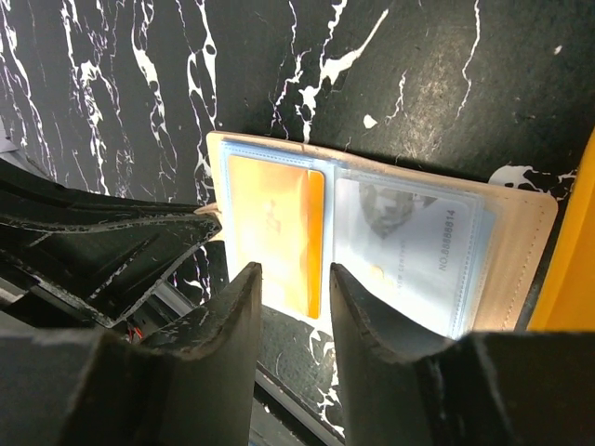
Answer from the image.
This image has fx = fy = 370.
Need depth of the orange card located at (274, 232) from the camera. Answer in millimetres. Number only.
189
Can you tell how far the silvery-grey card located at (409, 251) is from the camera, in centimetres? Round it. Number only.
15
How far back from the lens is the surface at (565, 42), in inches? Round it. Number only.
4
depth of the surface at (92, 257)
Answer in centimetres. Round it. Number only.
19
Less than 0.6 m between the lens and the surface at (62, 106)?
yep
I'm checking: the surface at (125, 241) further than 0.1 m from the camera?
yep
